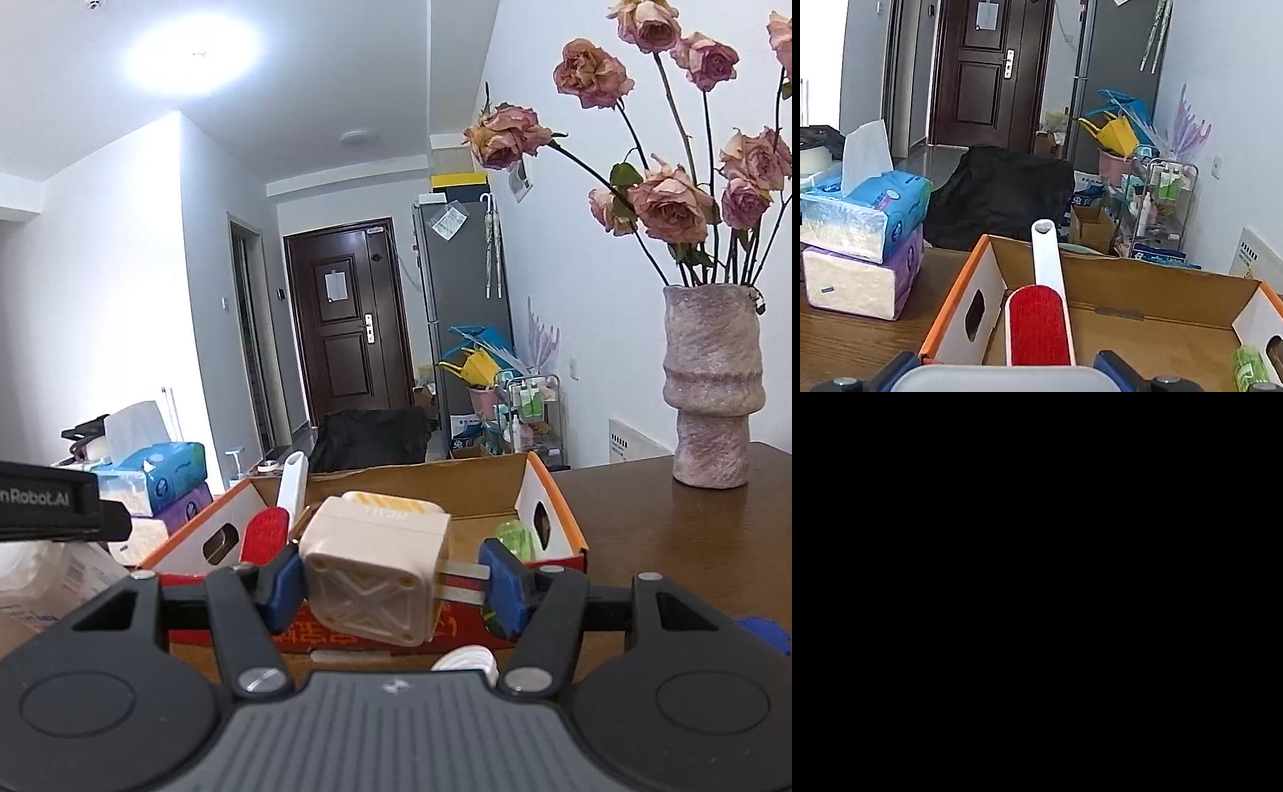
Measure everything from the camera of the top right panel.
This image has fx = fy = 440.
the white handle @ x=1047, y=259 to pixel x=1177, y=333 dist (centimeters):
17
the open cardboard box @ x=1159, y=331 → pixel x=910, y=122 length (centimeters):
382
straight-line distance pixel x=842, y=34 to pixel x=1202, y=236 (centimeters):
224
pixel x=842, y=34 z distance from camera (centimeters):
233
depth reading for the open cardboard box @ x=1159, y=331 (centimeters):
46
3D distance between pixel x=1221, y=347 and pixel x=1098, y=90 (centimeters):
232
